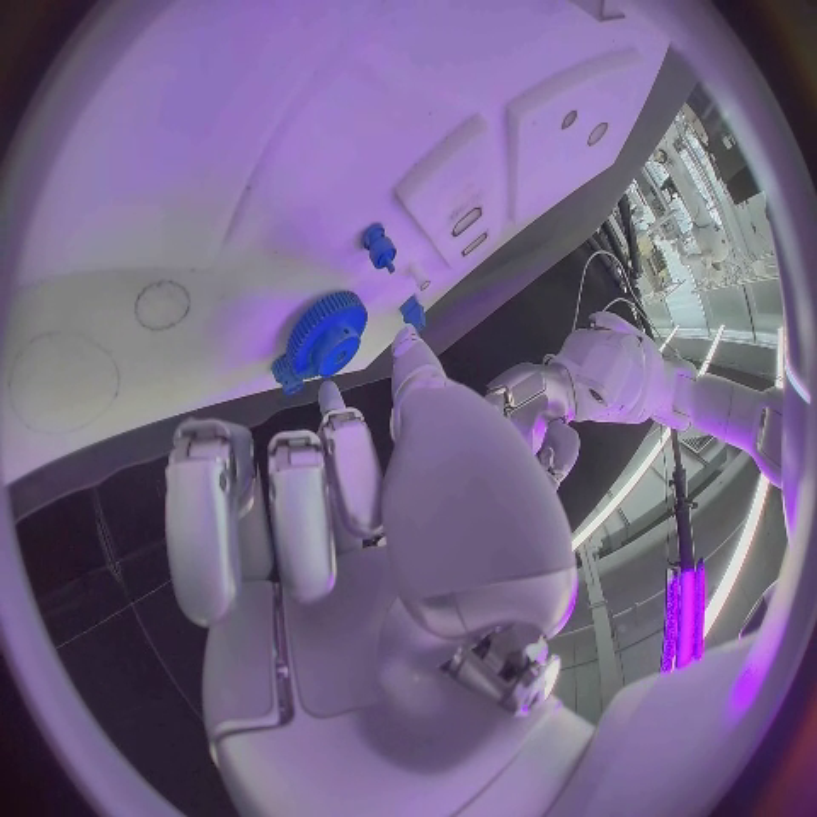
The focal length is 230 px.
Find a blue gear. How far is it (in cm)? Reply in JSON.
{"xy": [324, 339], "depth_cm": 13.8}
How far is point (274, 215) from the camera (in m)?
0.067
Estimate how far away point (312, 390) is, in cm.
27.1
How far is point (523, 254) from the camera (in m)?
0.281
